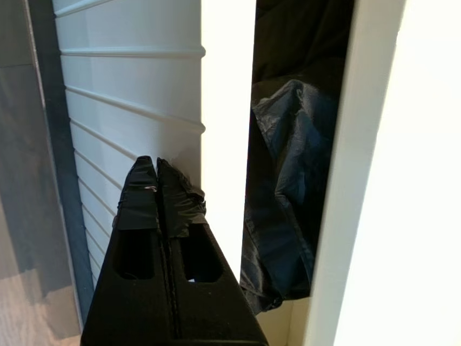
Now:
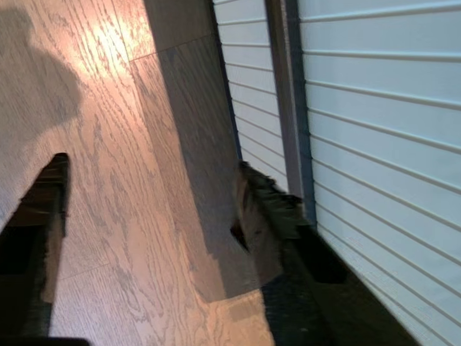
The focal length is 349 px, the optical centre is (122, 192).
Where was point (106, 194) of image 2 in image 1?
out of view
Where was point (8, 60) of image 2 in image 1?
out of view
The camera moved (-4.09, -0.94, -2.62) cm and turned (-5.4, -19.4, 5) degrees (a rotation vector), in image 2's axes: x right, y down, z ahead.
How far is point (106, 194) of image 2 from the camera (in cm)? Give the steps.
Same point in image 1: out of view, so can't triangulate
Depth by eye ≈ 56.4 cm
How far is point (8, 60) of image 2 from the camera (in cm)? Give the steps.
Same point in image 1: out of view, so can't triangulate
Depth by eye ≈ 46.8 cm
